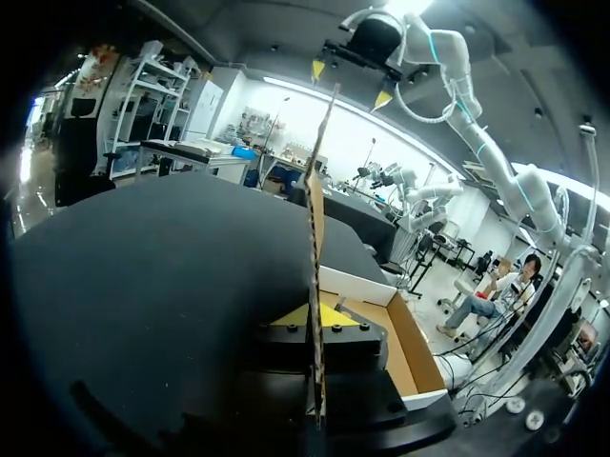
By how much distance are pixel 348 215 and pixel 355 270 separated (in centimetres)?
84.6

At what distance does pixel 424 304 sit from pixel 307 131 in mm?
4095

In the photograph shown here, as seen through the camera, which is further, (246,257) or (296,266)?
(296,266)

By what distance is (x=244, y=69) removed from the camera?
304.3cm

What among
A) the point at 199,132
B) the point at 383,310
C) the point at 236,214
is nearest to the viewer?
the point at 383,310

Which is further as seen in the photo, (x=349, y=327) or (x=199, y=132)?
(x=199, y=132)

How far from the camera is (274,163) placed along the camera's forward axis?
4062 millimetres

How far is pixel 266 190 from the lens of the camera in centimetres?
391.2

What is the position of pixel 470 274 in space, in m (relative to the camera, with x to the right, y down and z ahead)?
(4.320, 1.086, 4.241)

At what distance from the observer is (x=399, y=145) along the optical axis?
4.212m

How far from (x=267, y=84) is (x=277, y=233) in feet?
16.073

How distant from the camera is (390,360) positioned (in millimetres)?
208

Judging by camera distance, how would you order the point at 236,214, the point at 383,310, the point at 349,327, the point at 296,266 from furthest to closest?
1. the point at 236,214
2. the point at 296,266
3. the point at 383,310
4. the point at 349,327

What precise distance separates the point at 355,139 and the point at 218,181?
4262mm

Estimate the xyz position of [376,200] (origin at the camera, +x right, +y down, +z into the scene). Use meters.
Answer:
(1.259, -0.711, 3.904)

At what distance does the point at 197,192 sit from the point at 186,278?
0.355 metres

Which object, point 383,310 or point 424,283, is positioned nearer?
point 383,310

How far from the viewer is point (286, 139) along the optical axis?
4215mm

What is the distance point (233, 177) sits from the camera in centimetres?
332.5

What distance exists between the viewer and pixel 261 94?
3.763m

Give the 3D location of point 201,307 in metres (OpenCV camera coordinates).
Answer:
(-0.123, 0.079, 0.186)

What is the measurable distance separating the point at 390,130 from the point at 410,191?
144.08 inches

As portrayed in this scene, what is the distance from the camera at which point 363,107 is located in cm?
360.3
